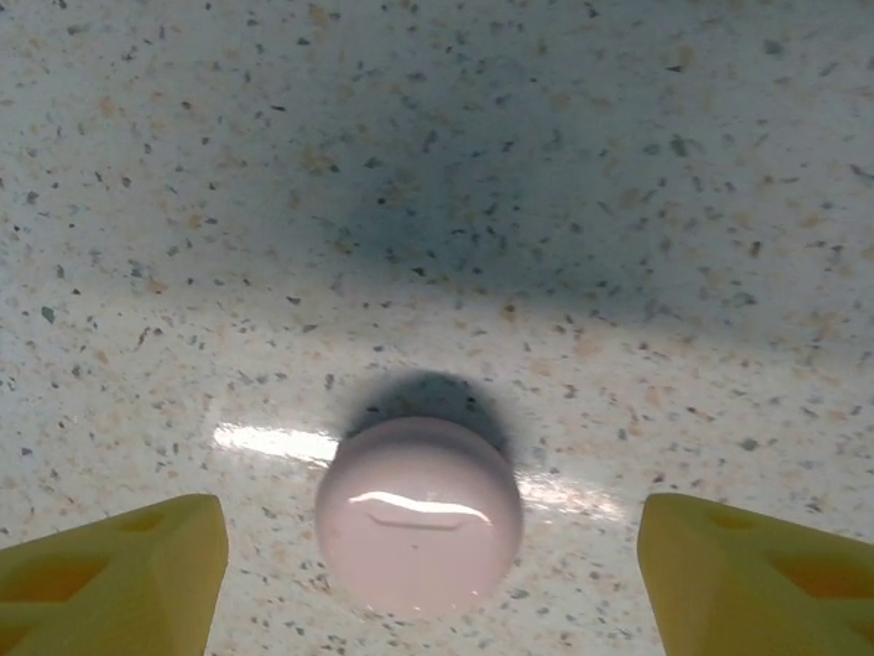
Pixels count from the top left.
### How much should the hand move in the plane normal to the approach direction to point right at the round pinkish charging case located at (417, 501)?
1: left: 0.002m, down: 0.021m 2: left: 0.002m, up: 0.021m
1: left: 0.002m, down: 0.021m

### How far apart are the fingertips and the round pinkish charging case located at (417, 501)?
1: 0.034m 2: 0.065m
1: 0.034m

